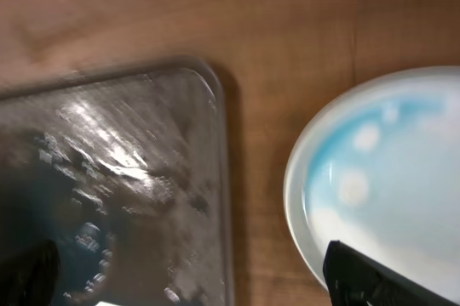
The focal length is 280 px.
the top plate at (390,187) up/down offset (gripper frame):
0.05 meters down.
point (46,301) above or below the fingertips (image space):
Below.
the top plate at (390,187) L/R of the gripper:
Right.
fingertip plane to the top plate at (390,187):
0.12 meters.
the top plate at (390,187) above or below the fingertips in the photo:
Above.
